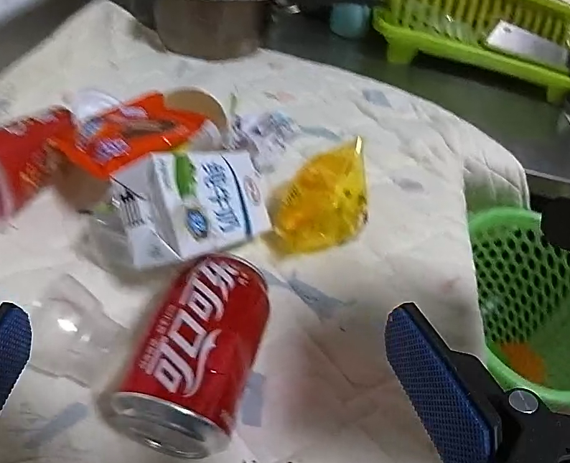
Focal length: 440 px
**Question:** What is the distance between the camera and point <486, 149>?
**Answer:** It's roughly 49.7 centimeters from the lens.

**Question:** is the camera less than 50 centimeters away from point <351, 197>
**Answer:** yes

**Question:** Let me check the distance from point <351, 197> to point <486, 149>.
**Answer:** approx 25.2 centimeters

